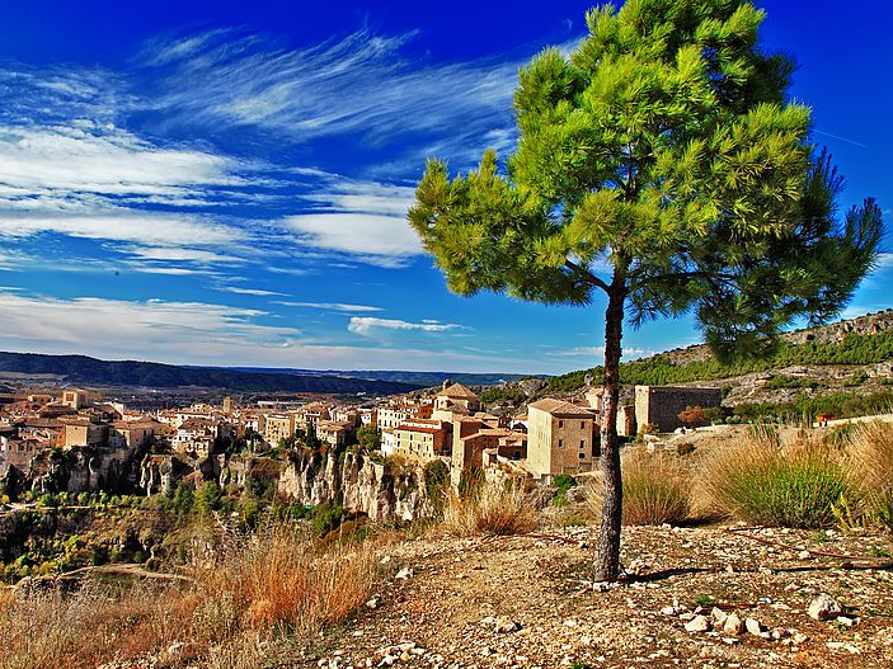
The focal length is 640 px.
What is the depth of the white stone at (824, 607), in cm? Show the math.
Edges: (806, 609), (842, 609)
Real size ≈ 20.7 cm
Size in the image = 842 − 806 = 36 px
Depth = focal length × real size ÷ size in the image = 640 × 20.7 ÷ 36 = 368.0 cm
